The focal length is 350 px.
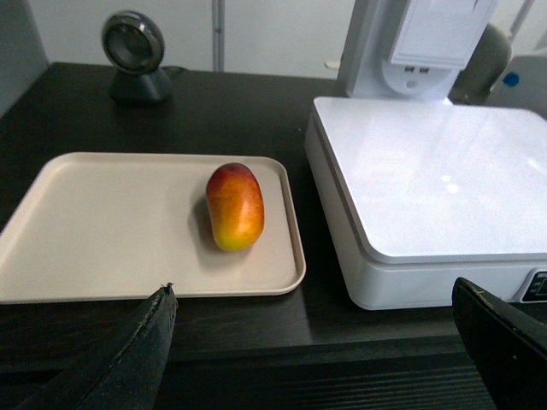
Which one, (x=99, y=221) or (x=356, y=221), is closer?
(x=356, y=221)

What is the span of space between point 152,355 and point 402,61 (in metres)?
0.520

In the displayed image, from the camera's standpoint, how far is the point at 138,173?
17.57 inches

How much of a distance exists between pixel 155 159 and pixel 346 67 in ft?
1.118

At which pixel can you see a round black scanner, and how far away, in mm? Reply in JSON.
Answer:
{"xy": [136, 55], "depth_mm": 544}

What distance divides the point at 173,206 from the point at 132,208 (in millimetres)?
46

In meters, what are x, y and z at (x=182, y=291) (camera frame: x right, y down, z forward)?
(-0.093, 0.074, 0.323)

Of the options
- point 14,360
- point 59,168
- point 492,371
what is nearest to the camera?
point 492,371

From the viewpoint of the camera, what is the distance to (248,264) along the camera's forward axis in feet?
1.181

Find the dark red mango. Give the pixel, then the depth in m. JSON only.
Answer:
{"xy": [234, 206], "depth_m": 0.348}

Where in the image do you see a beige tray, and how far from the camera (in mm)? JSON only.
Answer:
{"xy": [102, 221], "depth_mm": 381}

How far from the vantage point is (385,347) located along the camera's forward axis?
32.6 cm

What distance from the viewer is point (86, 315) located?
30.5 centimetres

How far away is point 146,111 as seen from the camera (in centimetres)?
56.6

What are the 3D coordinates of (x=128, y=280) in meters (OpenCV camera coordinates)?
(-0.148, 0.066, 0.333)

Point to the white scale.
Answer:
(435, 184)

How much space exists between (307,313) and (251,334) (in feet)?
0.187

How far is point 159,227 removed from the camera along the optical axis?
1.261ft

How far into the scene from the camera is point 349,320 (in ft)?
1.082

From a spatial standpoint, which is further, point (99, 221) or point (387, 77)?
point (387, 77)

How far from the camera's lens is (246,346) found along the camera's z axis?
300mm
